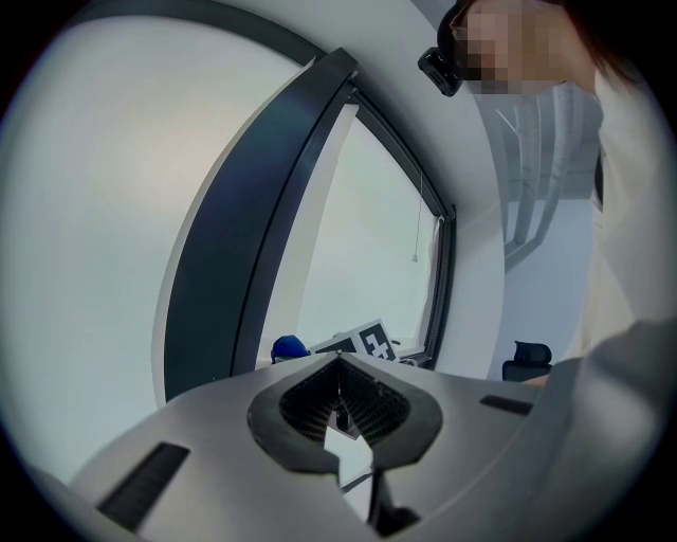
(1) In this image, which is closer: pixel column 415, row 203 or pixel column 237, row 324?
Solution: pixel column 237, row 324
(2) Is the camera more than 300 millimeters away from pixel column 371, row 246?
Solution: yes
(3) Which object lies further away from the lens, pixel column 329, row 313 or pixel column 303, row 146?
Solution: pixel column 329, row 313
